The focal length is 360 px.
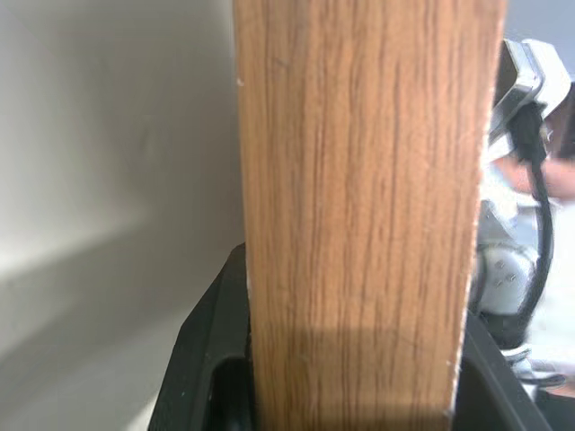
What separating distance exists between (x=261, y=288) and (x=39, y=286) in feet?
0.280

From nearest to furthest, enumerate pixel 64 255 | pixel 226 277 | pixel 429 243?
pixel 429 243, pixel 226 277, pixel 64 255

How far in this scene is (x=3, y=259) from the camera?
9.5 centimetres

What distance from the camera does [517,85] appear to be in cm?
15.8

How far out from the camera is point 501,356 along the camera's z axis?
0.063 metres

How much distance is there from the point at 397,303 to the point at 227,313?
0.032 meters

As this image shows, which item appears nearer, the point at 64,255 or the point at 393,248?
the point at 393,248

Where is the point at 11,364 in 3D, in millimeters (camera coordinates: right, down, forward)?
(-75, 40, 95)

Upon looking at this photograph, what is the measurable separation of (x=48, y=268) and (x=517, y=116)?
0.203 meters

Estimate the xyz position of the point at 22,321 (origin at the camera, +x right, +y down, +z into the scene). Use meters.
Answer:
(-0.074, 0.030, 0.098)

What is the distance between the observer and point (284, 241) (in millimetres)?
51

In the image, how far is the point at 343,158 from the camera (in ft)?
0.158

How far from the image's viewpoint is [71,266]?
11.2 centimetres

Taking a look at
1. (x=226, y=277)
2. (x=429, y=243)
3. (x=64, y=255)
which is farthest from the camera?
(x=64, y=255)

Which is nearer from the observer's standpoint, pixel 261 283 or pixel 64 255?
pixel 261 283

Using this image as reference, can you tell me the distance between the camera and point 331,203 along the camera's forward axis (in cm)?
4.9

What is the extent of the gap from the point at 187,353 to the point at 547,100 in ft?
0.613

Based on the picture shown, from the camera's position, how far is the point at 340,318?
5.2 centimetres

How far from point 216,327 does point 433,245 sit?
4.0 cm

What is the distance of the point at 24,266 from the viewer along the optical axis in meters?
0.100

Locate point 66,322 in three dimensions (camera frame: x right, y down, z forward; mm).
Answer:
(-69, 33, 109)

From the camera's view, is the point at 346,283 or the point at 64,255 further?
the point at 64,255
